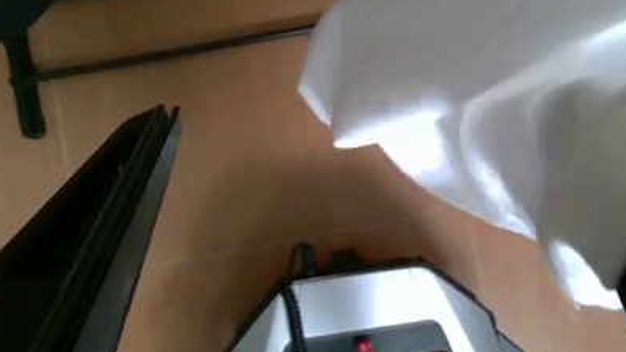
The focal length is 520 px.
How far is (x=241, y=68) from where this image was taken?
1130mm

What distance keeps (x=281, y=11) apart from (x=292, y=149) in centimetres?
30.4

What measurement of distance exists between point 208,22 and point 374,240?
59.6cm

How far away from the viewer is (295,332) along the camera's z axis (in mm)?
877

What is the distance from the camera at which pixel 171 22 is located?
1118 millimetres

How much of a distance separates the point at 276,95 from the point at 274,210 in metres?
0.248

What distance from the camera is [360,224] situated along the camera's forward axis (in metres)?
1.146

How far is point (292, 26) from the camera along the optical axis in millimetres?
1131

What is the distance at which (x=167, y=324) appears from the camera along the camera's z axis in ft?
3.673

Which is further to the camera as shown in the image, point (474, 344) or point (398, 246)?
point (398, 246)

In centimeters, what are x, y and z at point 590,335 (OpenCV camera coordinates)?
(62.3, 35.7, 117.8)

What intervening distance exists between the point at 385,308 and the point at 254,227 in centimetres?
36.3

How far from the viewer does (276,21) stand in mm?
1128

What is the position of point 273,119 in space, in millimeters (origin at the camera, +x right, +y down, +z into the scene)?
(-87, -125, 1135)

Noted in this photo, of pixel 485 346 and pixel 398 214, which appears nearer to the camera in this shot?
pixel 485 346

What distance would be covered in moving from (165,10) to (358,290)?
0.716 m

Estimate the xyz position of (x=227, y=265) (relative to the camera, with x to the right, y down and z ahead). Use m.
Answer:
(-0.183, 0.188, 1.131)

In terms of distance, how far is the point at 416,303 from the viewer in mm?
899

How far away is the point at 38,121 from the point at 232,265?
0.498 m

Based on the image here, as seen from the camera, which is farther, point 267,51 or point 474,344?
point 267,51

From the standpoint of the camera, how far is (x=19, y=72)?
3.508 feet
